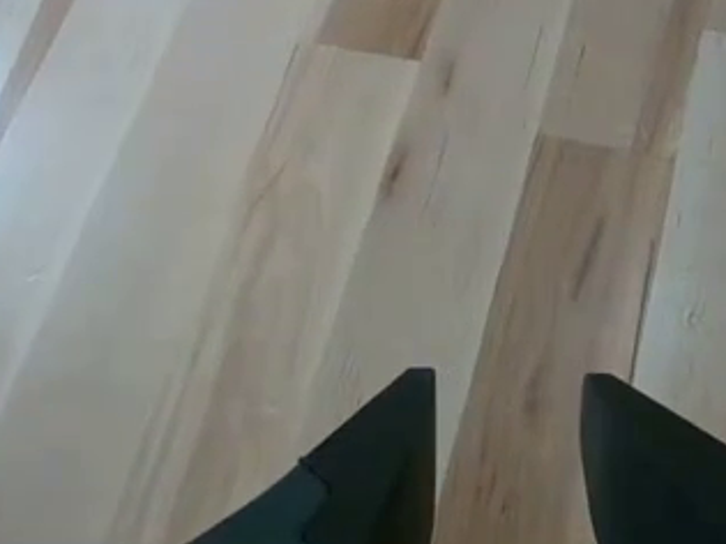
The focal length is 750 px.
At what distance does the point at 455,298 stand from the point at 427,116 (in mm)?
63

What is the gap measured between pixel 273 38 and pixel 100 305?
0.350 ft

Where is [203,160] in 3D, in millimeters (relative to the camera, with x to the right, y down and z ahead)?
(-51, -36, 252)

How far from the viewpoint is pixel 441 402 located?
0.208 meters

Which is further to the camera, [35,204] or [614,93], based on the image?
[35,204]

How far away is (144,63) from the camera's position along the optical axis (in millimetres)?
271

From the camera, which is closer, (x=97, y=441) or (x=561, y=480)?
(x=561, y=480)

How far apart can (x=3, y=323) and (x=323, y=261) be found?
10.2 cm

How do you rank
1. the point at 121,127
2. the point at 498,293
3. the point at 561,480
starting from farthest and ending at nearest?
the point at 121,127
the point at 498,293
the point at 561,480

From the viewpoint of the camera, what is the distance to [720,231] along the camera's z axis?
20.8cm

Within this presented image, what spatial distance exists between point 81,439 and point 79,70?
13.0 cm

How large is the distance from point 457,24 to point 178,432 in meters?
0.158

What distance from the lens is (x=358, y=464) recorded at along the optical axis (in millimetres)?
74

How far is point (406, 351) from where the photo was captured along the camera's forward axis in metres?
0.215

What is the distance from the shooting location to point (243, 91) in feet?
0.850

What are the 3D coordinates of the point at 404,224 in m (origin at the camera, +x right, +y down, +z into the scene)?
(0.013, -0.014, 0.230)

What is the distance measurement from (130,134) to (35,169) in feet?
0.110

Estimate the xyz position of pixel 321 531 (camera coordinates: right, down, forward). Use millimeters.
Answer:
(-3, 21, 61)

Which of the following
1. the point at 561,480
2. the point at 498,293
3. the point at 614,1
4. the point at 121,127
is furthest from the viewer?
the point at 121,127

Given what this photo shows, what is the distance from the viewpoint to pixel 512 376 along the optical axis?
206 mm

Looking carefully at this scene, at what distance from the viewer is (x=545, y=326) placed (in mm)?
209

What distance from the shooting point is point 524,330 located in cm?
21.0
